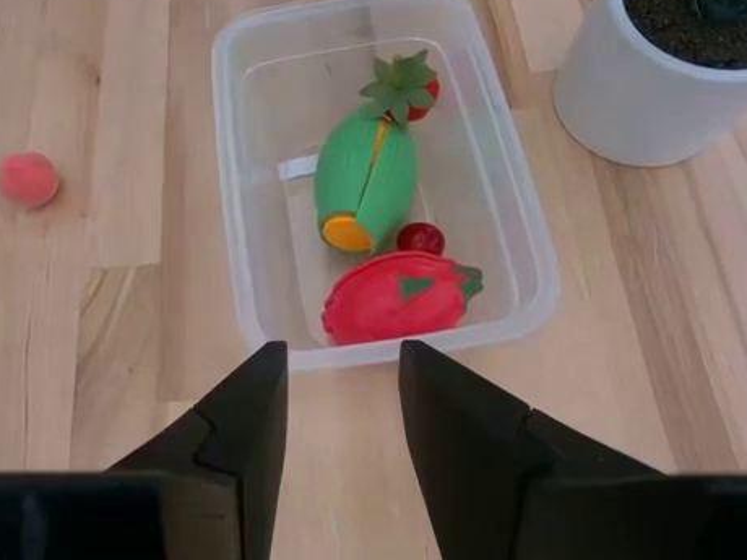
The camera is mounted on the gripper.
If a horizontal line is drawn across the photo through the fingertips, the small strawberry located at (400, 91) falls above it.
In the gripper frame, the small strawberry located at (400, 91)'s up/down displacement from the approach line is 4.8 cm up.
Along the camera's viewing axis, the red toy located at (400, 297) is 23.3 cm out.
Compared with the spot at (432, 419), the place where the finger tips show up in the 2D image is higher.
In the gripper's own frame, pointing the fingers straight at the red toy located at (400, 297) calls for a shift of 3.2 cm right and 3.7 cm down.
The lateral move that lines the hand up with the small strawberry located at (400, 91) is 3.7 cm right.
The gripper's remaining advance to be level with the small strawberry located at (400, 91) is 18.4 cm.
